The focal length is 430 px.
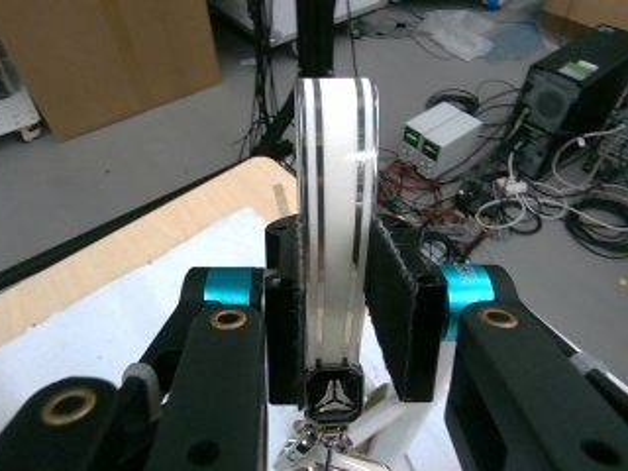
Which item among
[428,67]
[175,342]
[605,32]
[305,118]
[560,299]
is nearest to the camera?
[175,342]

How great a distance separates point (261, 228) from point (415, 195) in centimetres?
102.4

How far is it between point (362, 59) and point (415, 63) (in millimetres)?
246

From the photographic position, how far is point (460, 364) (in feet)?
0.236

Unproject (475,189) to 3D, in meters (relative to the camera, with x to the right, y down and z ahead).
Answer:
(0.524, -0.150, 1.413)

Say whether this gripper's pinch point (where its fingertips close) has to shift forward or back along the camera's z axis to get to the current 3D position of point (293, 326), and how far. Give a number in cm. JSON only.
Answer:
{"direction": "back", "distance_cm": 3.2}

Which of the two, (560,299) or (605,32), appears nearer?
(560,299)

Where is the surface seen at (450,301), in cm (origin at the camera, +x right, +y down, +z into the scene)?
(2.5, 1.2, 7.9)

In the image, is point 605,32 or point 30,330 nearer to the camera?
point 30,330

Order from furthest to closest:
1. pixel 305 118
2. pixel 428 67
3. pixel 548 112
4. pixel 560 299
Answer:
pixel 428 67
pixel 548 112
pixel 560 299
pixel 305 118

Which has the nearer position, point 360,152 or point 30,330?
point 360,152

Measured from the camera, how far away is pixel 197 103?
183.1 centimetres

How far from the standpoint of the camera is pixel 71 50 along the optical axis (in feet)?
4.879

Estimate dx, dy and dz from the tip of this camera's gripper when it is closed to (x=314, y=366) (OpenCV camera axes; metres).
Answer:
(-0.003, 0.029, 0.002)

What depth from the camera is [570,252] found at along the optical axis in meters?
1.283

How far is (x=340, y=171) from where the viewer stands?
0.308 ft

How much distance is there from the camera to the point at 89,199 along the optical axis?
1459 millimetres

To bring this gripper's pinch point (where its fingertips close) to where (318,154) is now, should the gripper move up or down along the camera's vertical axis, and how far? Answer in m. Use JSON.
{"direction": "up", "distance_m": 0.024}

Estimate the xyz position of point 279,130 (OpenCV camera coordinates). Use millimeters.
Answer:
(-110, -332, 1348)

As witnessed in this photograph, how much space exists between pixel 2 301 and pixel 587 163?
163.2 cm

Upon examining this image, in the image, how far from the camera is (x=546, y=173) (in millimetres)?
1472

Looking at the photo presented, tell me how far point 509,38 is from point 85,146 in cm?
202.2

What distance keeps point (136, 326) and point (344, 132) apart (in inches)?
15.18

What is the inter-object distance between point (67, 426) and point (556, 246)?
57.27 inches

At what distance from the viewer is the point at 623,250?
1.276 meters

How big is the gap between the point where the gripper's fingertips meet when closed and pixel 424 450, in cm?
29.1

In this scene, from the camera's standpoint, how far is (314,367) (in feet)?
0.377
